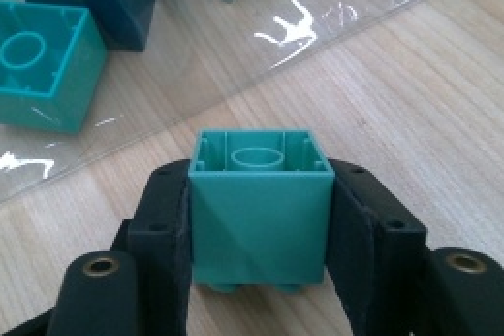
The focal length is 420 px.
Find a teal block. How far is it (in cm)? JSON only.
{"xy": [256, 212], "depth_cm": 8.4}
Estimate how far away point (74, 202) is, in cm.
12.4
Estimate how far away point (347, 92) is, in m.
0.131
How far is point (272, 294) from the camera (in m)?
0.111
